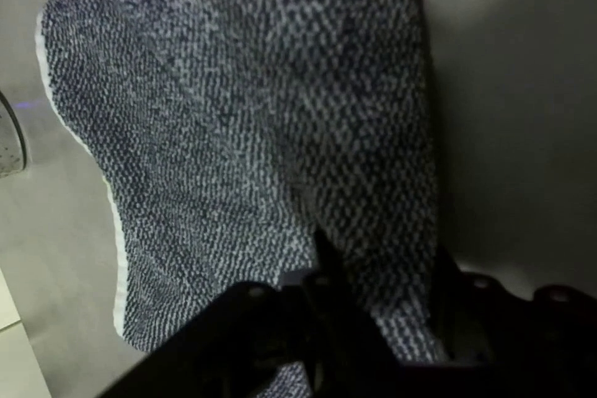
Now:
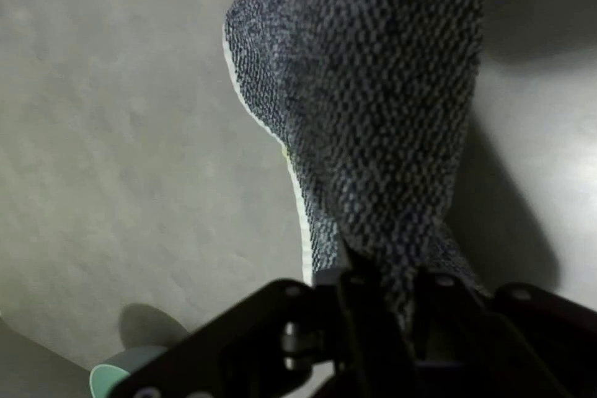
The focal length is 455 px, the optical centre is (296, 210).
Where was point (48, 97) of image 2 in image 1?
[82, 221]
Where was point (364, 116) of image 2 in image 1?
moved
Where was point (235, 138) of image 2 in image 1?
hidden
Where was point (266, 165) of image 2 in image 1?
hidden
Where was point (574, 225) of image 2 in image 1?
out of view
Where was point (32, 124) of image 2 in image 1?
[72, 249]
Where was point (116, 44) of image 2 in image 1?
hidden
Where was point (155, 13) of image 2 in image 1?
hidden
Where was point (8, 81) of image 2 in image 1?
[48, 203]
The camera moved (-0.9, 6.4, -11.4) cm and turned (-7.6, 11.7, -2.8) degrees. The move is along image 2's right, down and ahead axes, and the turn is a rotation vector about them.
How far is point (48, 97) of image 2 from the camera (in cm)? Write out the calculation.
Match in image 1: (82, 221)
Lens distortion: small
Without the rotation = (82, 221) rotated by (7.6, -11.7, 2.8) degrees = (-47, 143)
Disparity in x = -47 − 48 = -95 px
Pixels from centre = -47 − 296 = -343 px
Depth = (focal length × move right − pixels from centre × move ahead) / disparity = (455 × (-0.9) − (-343) × (-11.4)) / (-95) = (-409.5 − 3910.2) / (-95) = -4319.7 / (-95) = 45.5 cm
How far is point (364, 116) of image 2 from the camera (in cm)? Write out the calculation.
Match in image 1: it moved, so can't triangulate
Estimated depth ≈ 14.0 cm
